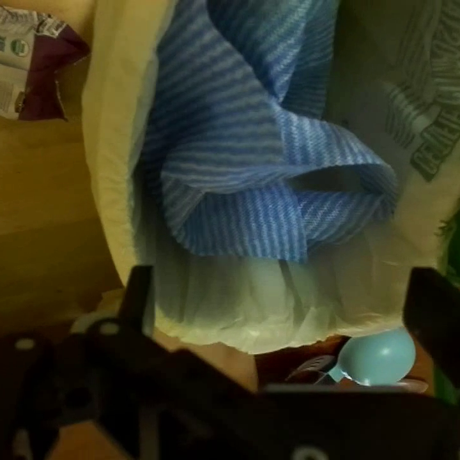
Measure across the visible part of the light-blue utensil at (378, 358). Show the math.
Real size ≈ 6.9 cm
Edge pixels: (338, 368), (415, 351)
Size in pixels = √((415 - 338)² + (368 - 351)²) = 79 px
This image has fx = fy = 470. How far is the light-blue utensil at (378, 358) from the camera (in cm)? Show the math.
Depth = focal length · real size / size in pixels = 470 · 6.9 / 79 = 41.1 cm
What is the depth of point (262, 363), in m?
0.44
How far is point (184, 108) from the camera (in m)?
0.23
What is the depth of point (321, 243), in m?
0.31
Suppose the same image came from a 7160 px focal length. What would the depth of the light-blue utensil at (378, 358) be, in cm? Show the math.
Depth = focal length · real size / size in pixels = 7160 · 6.9 / 79 = 625.4 cm
